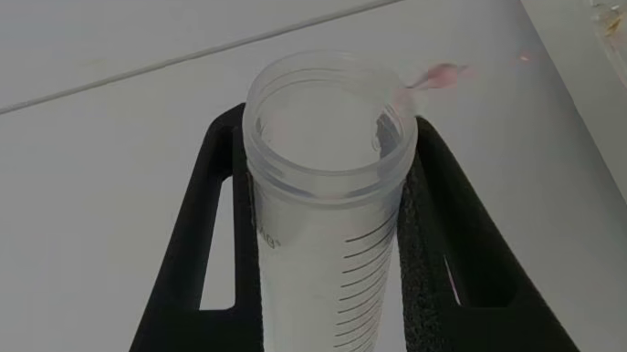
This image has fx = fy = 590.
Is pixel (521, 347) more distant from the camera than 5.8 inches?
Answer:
No.
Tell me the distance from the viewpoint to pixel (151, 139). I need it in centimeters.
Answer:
39.4
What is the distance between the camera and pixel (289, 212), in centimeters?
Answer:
11.2
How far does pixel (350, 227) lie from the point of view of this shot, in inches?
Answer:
4.5
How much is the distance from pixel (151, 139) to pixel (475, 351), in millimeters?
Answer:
348
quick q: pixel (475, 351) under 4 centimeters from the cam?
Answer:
No.
